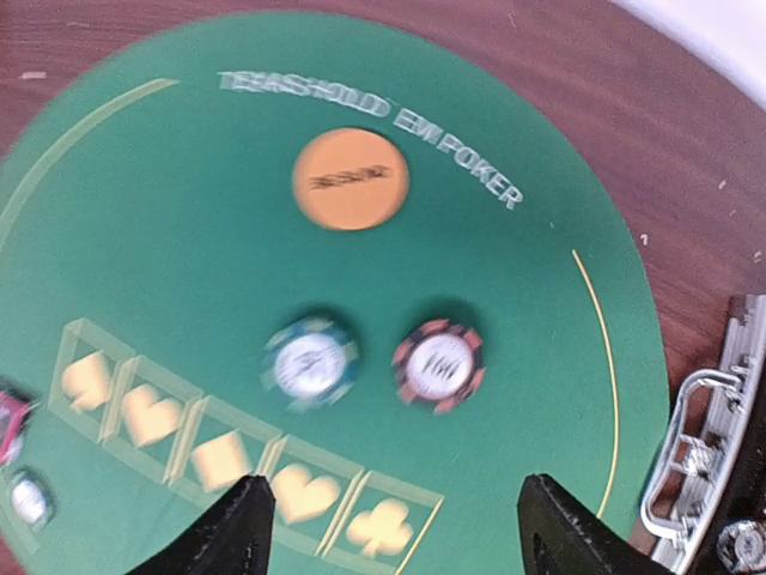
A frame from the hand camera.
breadth of the yellow disc - 55 mm
distance camera to the yellow disc - 188 mm
